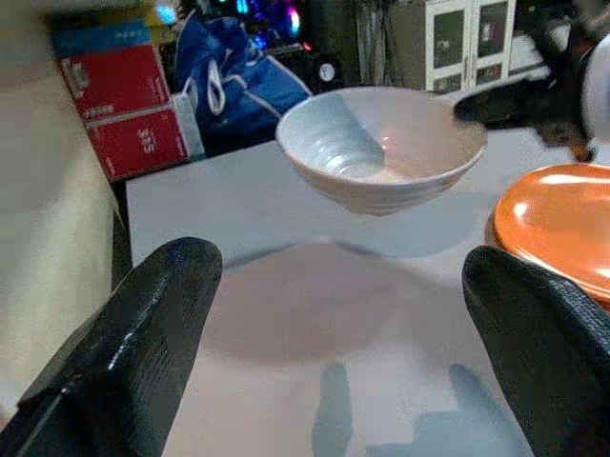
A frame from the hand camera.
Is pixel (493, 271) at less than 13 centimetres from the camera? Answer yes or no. yes
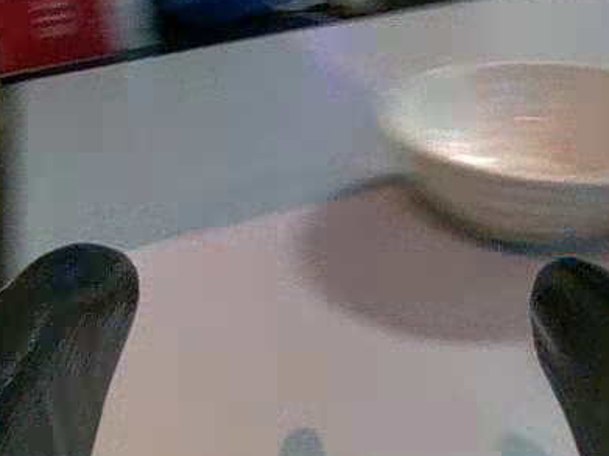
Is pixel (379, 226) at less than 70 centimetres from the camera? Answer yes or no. yes
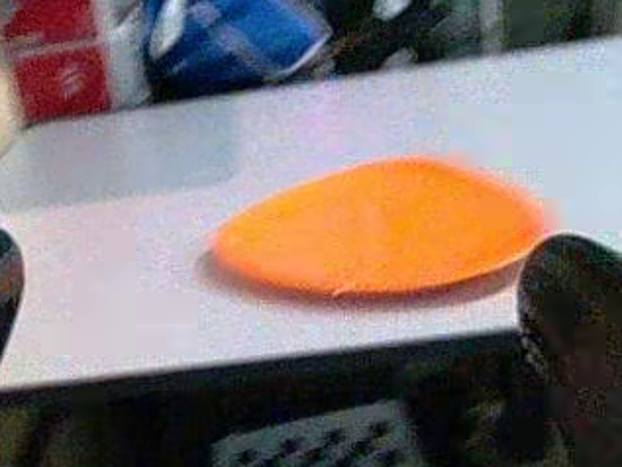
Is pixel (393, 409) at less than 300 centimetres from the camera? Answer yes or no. yes
